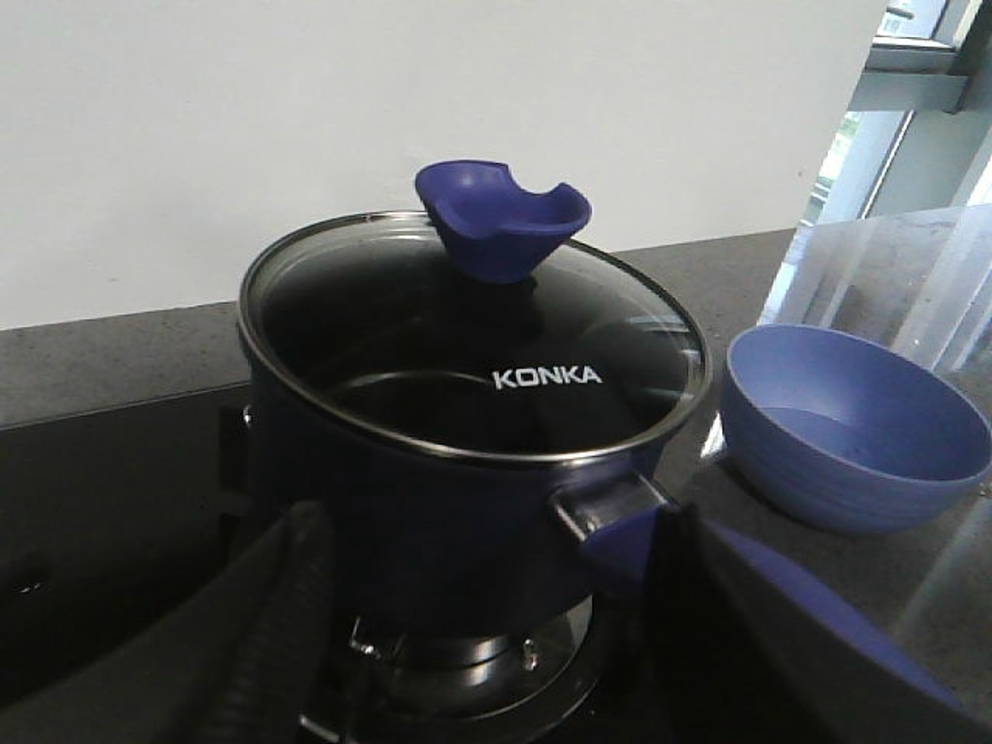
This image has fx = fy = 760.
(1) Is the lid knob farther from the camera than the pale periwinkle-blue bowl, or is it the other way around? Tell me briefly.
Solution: Looks like the pale periwinkle-blue bowl.
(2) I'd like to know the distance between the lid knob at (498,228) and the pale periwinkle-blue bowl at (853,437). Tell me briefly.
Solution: Roughly 35.4 centimetres in a straight line.
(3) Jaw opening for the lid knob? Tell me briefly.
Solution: It measures about 4.8 centimetres.
